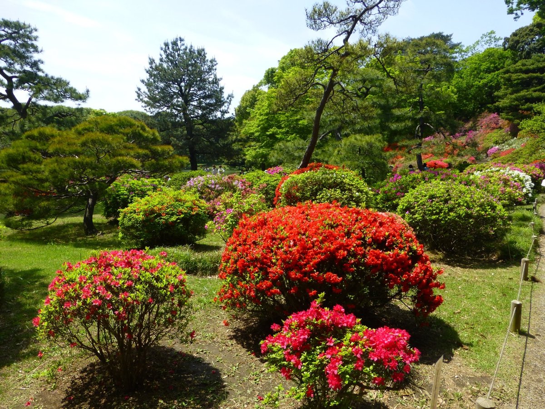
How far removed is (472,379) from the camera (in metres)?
3.33

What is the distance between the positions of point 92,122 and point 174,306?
9481 mm

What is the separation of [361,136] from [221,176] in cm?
577

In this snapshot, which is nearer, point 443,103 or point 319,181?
point 319,181

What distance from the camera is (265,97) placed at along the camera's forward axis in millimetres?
23281

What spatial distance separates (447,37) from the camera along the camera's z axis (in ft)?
152

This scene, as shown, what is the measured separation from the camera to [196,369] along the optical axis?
3.40 metres

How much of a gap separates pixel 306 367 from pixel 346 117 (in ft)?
43.5

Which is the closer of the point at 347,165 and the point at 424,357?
the point at 424,357

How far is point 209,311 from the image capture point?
468 centimetres

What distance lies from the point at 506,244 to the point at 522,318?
347 cm

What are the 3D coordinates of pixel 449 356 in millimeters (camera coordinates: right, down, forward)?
(1944, 1664, 3736)

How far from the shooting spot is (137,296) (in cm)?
284

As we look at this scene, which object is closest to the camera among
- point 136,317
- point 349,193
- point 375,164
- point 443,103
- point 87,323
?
point 87,323

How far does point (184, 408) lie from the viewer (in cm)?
284

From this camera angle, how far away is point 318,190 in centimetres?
871

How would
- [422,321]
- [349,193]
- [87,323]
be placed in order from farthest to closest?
[349,193] > [422,321] > [87,323]

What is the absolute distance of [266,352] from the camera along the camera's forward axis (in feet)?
12.5

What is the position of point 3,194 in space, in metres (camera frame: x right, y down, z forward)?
(-7.62, -0.28, 9.63)

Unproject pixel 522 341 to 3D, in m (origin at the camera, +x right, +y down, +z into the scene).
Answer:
(3.01, 1.65, 4.11)

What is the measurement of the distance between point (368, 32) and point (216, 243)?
8.59 metres

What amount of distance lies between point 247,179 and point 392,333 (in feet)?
37.5
